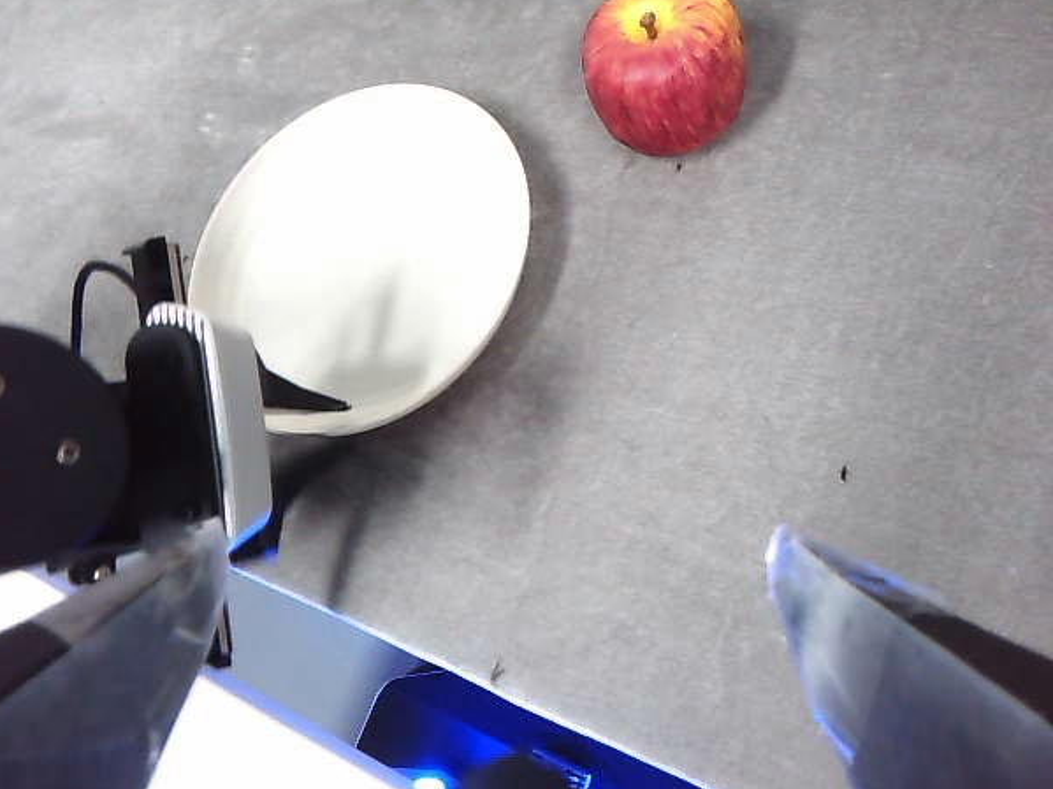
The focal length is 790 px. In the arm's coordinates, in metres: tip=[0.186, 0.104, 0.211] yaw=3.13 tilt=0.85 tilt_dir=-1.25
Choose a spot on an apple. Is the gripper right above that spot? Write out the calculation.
Apple: pixel (665, 62)
Where the gripper would land: (676, 664)
Offset right in the picture ≈ 0.024 m
Offset up in the picture ≈ 0.229 m
Picture right, in the arm's axes = (cos(yaw), sin(yaw)) = (cos(3.13), sin(3.13)) = (-1.000, 0.012)
Picture up, in the arm's axes = (-sin(yaw), cos(yaw)) = (-0.012, -1.000)
Move = offset right * picture right + offset up * picture up = 0.024 * (-1.000, 0.012) + 0.229 * (-0.012, -1.000) = (-0.027, -0.229) m
Goal = tip + move = (0.186, 0.104) + (-0.027, -0.229) = (0.159, -0.125) m
Length of the move = sqrt((-0.027)^2 + (-0.229)^2) = 0.231 m
Lined up (within 0.02 m)? 0.231 >= 0.02, so no
